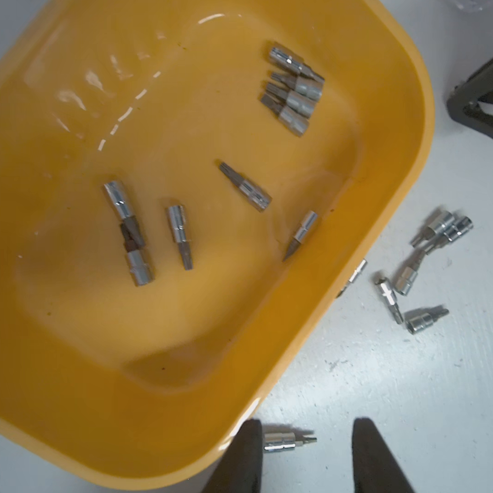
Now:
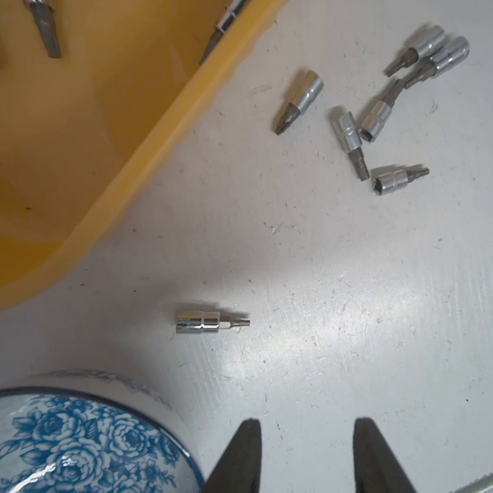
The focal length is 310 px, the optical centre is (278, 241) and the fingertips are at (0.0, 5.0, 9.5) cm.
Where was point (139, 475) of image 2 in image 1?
out of view
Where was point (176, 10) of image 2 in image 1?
[266, 227]
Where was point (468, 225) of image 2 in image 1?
[483, 347]
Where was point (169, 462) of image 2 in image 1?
out of view
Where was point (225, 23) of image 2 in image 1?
[299, 235]
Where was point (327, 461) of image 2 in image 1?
out of view
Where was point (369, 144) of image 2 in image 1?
[402, 297]
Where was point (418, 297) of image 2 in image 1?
[446, 407]
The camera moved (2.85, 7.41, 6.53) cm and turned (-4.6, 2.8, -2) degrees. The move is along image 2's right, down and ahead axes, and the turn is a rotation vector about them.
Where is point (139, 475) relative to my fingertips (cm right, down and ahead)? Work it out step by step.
Same point in image 1: out of view, so can't triangulate
Estimated depth ≈ 15.8 cm
Right of the camera ≈ -7.2 cm
Down from the camera ≈ 11.2 cm
Offset = (right, down, depth) - fingertips = (-7.2, 11.2, 15.8) - (0.0, 5.0, 9.5) = (-7.2, 6.2, 6.3) cm
Between the fingers? no
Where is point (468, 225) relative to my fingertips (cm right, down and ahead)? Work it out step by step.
Same point in image 1: (483, 347)
Lens distortion: small, but non-square pixels can throw off triangulation
Estimated depth ≈ 19.7 cm
Right of the camera = (x - centre x) × depth / focal length = (468 - 278) × 19.7 / 310 = 12.1 cm
Down from the camera = (y - centre y) × depth / focal length = (225 - 241) × 19.7 / 310 = -1.0 cm
Offset = (right, down, depth) - fingertips = (12.1, -1.0, 19.7) - (0.0, 5.0, 9.5) = (12.1, -6.0, 10.2) cm
Between the fingers? no
